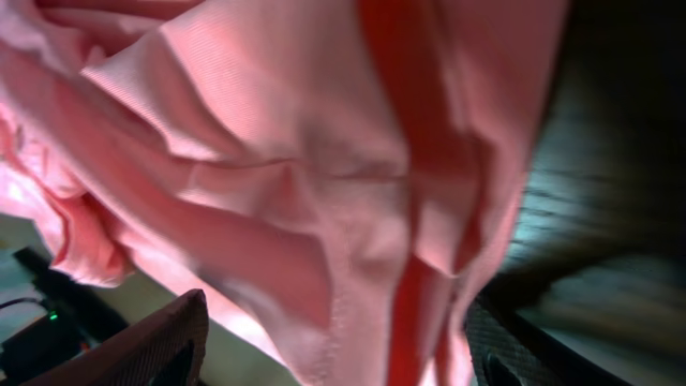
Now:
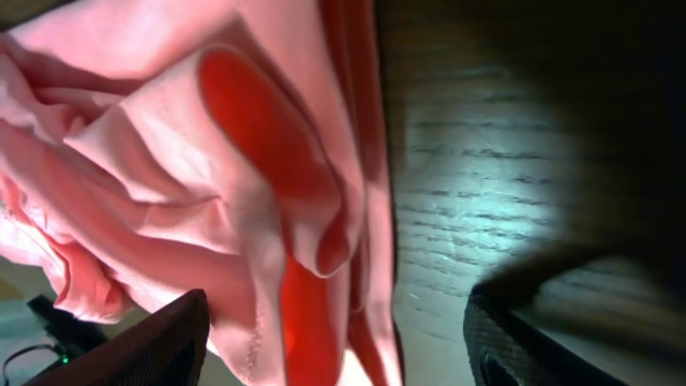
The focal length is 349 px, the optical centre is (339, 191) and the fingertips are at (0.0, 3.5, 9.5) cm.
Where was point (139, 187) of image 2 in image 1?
[183, 138]
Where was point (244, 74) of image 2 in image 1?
out of view
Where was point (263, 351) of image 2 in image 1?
[343, 358]
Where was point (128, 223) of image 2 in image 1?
[164, 183]
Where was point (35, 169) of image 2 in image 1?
[43, 107]
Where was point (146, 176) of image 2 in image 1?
[191, 125]
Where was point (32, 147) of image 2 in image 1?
[39, 77]
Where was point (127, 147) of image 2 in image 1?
[167, 86]
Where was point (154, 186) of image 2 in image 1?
[202, 138]
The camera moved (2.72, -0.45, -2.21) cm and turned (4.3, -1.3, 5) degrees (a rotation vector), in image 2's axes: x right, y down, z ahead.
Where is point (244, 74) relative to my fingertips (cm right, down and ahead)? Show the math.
Match in image 1: out of view, so can't triangulate
Depth ≈ 7.5 cm
Right of the camera = (x - centre x) · depth / focal length = (244 - 339) · 7.5 / 349 = -2.0 cm
Down from the camera = (y - centre y) · depth / focal length = (74 - 191) · 7.5 / 349 = -2.5 cm
Offset = (right, down, depth) - fingertips = (-2.0, -2.5, 7.5) - (0.0, 3.5, 9.5) = (-2.0, -6.0, -2.0) cm
Between the fingers? no
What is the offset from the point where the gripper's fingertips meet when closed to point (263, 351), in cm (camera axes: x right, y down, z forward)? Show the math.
Match in image 1: (343, 358)
Lens distortion: small
Corrected for the turn = (343, 358) rotated by (-4.3, 1.3, -5) degrees = (368, 390)
Parallax in x = 368 - 263 = 105 px
Pixels from centre = 368 - 339 = 29 px
Depth = (focal length · move right - pixels from centre · move ahead) / parallax = (349 · 2.72 - 29 · (-2.21)) / 105 = (949.28 - (-64.09)) / 105 = 1013.37 / 105 = 9.7 cm
Right of the camera = (x - centre x) · depth / focal length = (263 - 339) · 9.7 / 349 = -2.1 cm
Down from the camera = (y - centre y) · depth / focal length = (351 - 191) · 9.7 / 349 = 4.4 cm
Offset = (right, down, depth) - fingertips = (-2.1, 4.4, 9.7) - (0.0, 3.5, 9.5) = (-2.1, 0.9, 0.2) cm
Between the fingers? maybe
